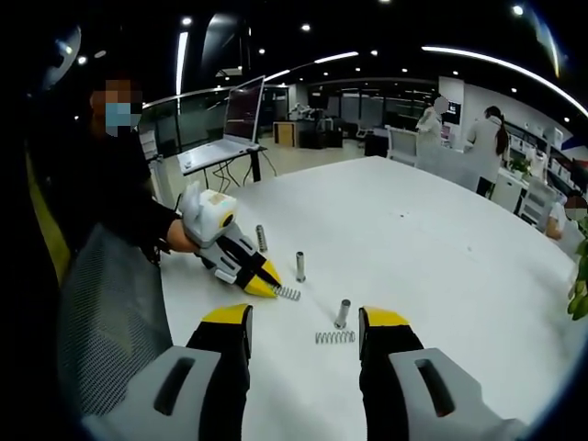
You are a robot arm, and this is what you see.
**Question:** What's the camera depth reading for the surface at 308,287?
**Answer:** 31.1 cm

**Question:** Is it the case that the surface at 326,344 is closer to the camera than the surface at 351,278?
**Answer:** Yep

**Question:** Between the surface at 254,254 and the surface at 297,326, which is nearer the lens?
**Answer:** The surface at 297,326

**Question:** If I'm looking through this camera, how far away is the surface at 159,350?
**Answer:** 18.8 cm

